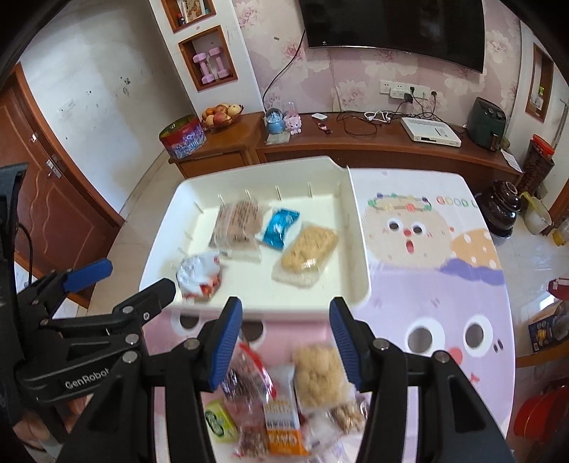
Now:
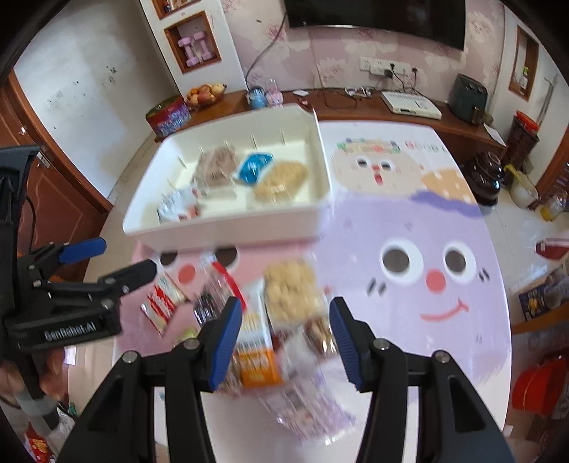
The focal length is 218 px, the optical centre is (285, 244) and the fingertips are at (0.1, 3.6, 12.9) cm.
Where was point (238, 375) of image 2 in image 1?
[266, 445]
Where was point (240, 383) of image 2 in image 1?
[267, 451]
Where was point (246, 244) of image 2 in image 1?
[273, 320]
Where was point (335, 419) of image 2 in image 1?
out of view
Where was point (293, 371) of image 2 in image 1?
[315, 441]
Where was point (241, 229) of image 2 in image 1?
[268, 310]
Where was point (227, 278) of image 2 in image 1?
[255, 361]
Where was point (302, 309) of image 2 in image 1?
[330, 396]
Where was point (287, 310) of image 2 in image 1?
[315, 396]
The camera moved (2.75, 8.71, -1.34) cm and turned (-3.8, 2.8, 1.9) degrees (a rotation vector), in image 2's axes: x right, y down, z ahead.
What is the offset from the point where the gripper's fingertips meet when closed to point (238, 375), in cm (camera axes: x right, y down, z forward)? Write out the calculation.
Same point in image 1: (266, 445)
Lens distortion: too large to triangulate
Depth by eye: about 20.2 cm
Right of the camera: about -5.1 cm
Down from the camera: about 14.1 cm
From the fingertips = (right, down, depth) - fingertips = (-5.1, 14.1, 20.2) - (0.1, 3.6, 12.9) = (-5.2, 10.5, 7.3) cm
If I closed now, would that point be between the fingertips? no
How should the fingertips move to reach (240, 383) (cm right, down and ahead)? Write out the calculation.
Same point in image 1: (267, 451)
Lens distortion: too large to triangulate
Depth by eye: about 20.0 cm
Right of the camera: about -4.9 cm
Down from the camera: about 15.1 cm
From the fingertips = (right, down, depth) - fingertips = (-4.9, 15.1, 20.0) - (0.1, 3.6, 12.9) = (-5.0, 11.5, 7.1) cm
If I closed now, would that point be between the fingertips? no
